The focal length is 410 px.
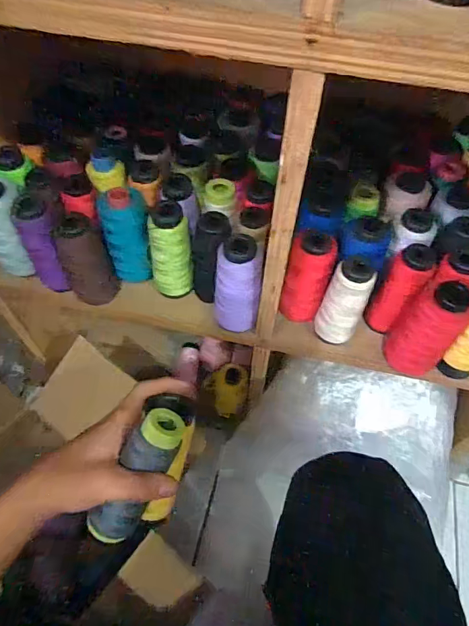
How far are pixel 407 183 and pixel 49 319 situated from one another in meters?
0.526

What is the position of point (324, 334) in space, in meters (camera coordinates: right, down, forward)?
(0.098, 0.023, 0.454)

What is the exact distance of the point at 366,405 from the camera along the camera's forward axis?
1.750 ft

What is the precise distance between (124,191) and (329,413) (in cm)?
36.8

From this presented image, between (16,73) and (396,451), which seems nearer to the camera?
(16,73)

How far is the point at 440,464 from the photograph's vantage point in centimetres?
53.2

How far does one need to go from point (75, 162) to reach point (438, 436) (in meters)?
0.560

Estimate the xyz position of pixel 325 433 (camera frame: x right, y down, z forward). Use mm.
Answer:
(119, 157, 542)

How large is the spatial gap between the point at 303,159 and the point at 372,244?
168 mm

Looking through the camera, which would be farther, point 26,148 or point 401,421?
point 401,421

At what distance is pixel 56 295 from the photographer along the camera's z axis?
25.06 inches

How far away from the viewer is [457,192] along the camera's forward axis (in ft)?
1.483

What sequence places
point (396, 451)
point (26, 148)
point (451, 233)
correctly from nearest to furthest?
point (451, 233), point (26, 148), point (396, 451)

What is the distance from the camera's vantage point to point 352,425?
53.2 cm

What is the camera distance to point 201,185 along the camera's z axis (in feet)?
1.464

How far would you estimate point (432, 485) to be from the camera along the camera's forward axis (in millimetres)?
522

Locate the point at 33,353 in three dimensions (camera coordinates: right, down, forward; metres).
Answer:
(-0.296, 0.059, 0.611)

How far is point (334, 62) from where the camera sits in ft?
0.734

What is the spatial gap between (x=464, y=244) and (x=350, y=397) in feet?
0.756

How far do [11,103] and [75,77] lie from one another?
7.4cm

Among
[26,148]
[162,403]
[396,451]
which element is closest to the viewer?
[162,403]

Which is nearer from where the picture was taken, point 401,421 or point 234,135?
point 234,135

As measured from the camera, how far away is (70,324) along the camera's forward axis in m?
0.668
